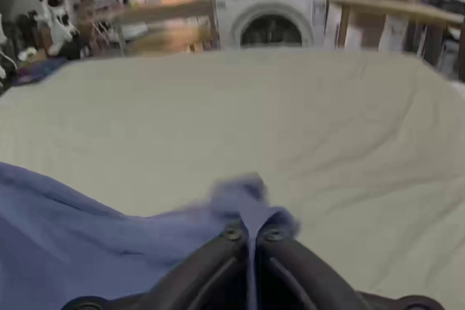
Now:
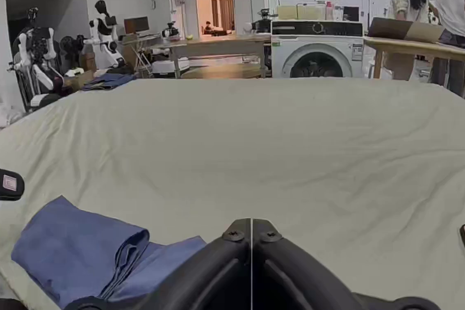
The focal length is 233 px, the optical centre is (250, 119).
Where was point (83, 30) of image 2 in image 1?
[35, 6]
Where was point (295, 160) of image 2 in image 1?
[188, 209]
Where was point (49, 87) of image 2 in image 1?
[2, 76]
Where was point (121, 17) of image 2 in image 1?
out of view
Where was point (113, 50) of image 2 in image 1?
[66, 23]
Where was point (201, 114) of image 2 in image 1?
[105, 120]
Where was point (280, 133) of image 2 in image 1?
[184, 153]
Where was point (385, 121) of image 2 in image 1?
[338, 124]
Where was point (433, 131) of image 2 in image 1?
[404, 141]
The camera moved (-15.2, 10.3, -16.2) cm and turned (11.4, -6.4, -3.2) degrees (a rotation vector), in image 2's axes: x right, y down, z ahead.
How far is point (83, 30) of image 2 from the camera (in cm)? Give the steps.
In image 1: (35, 6)
Lens distortion: too large to triangulate
Depth ≈ 399.8 cm
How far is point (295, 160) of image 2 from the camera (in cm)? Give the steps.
In image 1: (188, 209)
Lens distortion: too large to triangulate
Depth ≈ 44.6 cm
